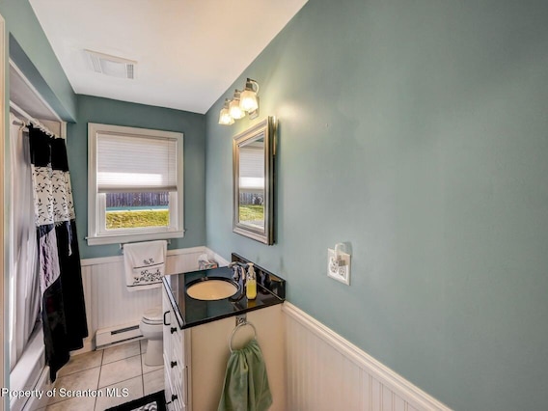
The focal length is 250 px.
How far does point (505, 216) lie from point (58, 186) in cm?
258

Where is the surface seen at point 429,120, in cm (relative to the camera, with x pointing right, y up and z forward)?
(47, 26, 75)

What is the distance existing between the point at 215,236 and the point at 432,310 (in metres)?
2.09

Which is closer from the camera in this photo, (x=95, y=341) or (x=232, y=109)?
(x=232, y=109)

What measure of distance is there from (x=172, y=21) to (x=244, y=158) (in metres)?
0.88

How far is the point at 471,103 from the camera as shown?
0.66 meters

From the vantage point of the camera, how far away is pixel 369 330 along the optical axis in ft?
3.07

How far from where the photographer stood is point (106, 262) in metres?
2.41

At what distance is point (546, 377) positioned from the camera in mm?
549

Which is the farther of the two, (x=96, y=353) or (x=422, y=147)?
(x=96, y=353)

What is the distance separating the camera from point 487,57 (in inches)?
24.7

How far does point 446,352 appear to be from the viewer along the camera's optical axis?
72cm

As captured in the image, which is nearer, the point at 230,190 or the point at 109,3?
the point at 109,3

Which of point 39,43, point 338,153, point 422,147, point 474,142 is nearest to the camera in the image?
point 474,142

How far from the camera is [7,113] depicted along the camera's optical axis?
1000 millimetres

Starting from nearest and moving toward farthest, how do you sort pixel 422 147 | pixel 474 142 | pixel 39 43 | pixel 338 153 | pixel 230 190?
pixel 474 142 → pixel 422 147 → pixel 338 153 → pixel 39 43 → pixel 230 190

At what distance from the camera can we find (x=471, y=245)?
0.66 meters

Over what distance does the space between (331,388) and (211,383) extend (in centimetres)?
58

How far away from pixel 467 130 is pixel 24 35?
182 centimetres

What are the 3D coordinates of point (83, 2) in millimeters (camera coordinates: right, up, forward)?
(-943, 1004, 1212)

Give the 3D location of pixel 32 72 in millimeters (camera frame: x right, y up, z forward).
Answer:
(-1284, 704, 1298)

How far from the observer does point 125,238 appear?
8.09ft

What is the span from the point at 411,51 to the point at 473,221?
56 centimetres
